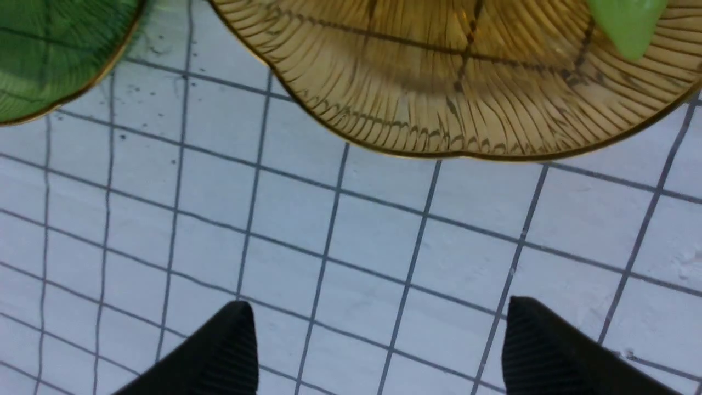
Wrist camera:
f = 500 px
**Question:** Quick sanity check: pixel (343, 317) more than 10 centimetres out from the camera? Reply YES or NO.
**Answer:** YES

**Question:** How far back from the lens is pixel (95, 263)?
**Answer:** about 32.4 centimetres

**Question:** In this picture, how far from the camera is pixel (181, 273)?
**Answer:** about 30.6 centimetres

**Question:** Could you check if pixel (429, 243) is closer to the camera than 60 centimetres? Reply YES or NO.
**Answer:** YES

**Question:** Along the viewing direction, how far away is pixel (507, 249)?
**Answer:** about 24.7 centimetres

